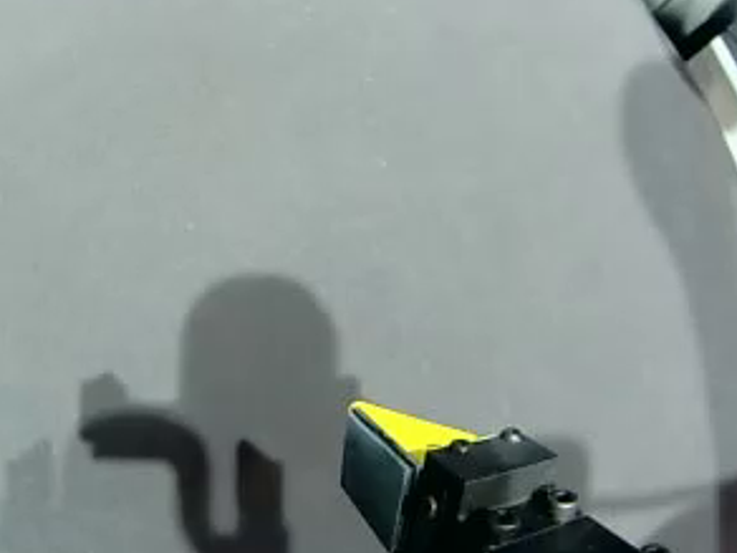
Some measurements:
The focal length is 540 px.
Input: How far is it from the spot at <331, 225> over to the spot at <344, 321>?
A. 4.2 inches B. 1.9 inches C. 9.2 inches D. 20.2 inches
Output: B. 1.9 inches
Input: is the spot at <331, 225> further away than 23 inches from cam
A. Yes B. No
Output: B. No
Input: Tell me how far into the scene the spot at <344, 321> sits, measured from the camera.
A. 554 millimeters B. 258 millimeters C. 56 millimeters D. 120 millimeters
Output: B. 258 millimeters
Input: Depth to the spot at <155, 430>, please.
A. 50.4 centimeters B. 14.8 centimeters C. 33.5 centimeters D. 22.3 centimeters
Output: D. 22.3 centimeters
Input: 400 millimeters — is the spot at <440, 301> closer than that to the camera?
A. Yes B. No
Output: A. Yes
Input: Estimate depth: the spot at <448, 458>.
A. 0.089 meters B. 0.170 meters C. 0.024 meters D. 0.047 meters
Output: A. 0.089 meters
